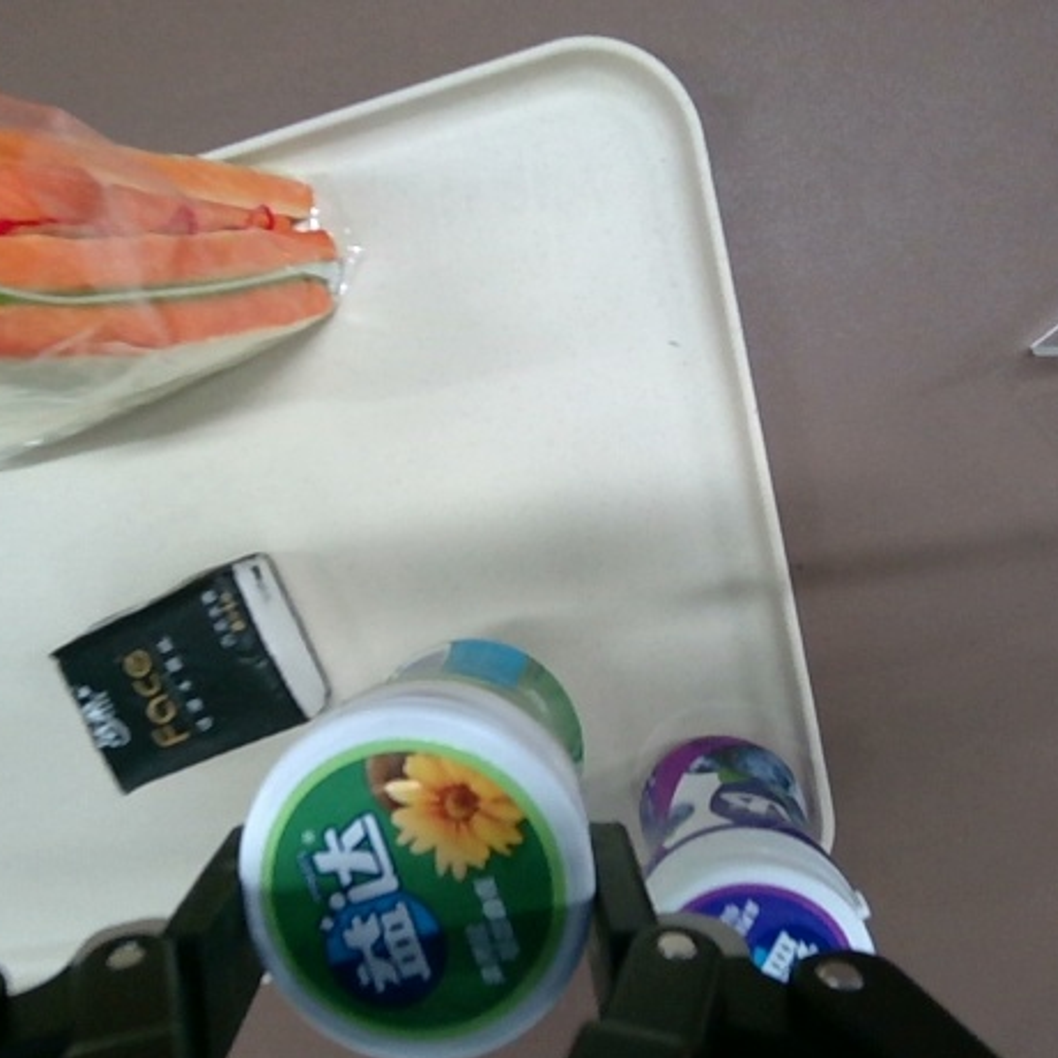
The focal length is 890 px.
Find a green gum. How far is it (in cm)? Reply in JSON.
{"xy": [415, 859], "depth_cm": 13.0}
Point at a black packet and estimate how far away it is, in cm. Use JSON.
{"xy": [189, 668], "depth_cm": 26.9}
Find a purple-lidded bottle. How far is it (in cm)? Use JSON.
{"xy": [767, 902], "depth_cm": 19.8}
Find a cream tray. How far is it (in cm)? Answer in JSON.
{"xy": [504, 392], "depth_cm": 26.9}
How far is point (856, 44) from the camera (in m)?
0.239
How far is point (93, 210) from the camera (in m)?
0.203
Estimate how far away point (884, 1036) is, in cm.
8.8
